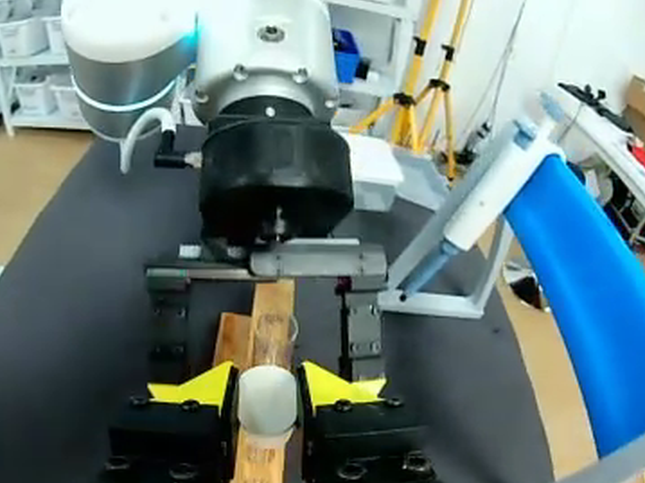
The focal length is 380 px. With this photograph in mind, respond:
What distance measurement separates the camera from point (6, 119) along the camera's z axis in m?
1.707

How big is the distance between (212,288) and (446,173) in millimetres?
2255

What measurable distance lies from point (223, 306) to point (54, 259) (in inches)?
9.24

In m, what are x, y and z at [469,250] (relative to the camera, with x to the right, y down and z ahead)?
(0.241, 0.016, 0.585)

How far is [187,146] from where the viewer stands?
0.642m

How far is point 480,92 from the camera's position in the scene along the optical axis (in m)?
2.298

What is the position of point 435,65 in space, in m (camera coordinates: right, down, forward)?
(0.742, -1.087, 2.134)

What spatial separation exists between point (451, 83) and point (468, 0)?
74.8cm

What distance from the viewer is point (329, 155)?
0.492 feet

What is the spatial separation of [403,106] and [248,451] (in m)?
1.732

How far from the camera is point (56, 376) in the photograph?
0.298 metres

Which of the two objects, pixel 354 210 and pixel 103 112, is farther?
pixel 354 210

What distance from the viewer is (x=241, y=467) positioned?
22.2 cm

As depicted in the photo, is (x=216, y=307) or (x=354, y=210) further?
(x=354, y=210)

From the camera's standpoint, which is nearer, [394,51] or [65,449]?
[65,449]

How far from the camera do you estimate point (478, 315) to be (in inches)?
18.86

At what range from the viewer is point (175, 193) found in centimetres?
54.3
